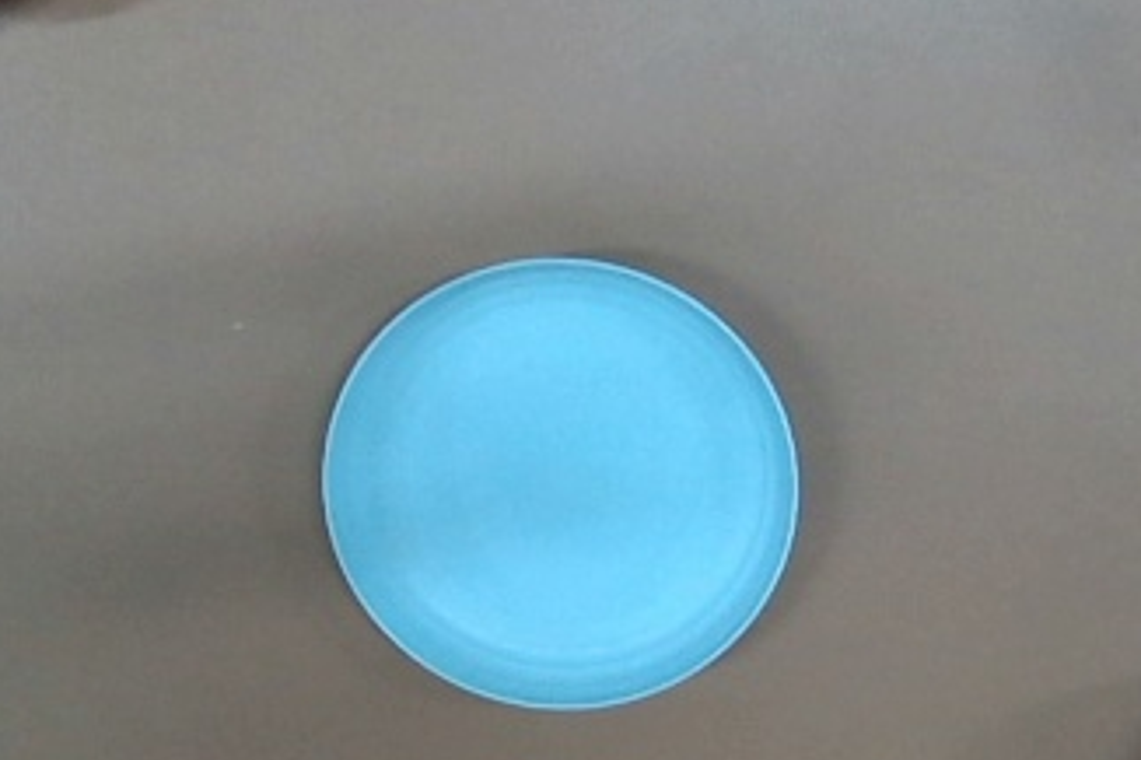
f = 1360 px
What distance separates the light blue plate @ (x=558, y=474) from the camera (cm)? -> 58.9cm, roughly.
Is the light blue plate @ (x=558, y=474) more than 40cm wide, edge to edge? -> no
